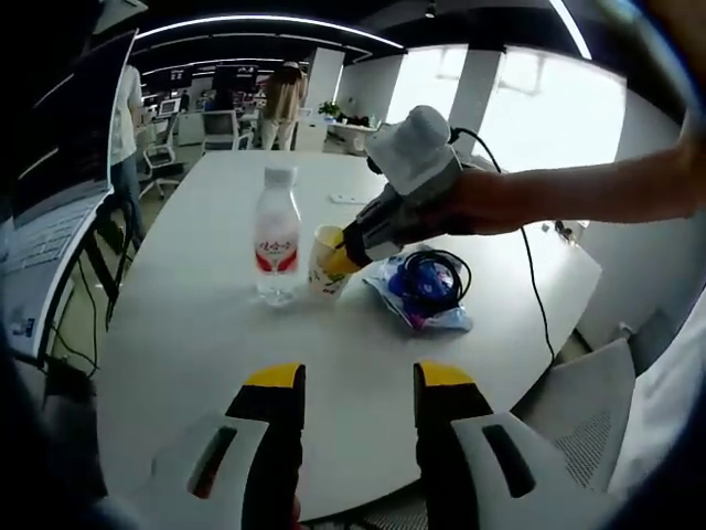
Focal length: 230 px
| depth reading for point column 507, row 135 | 205.5 centimeters. |
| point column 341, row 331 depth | 27.9 centimeters. |
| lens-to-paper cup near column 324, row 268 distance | 26.7 centimeters. |
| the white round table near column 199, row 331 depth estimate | 22.1 centimeters. |
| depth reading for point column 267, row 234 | 21.7 centimeters. |
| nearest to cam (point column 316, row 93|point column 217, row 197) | Point column 217, row 197. |
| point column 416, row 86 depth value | 323.2 centimeters. |
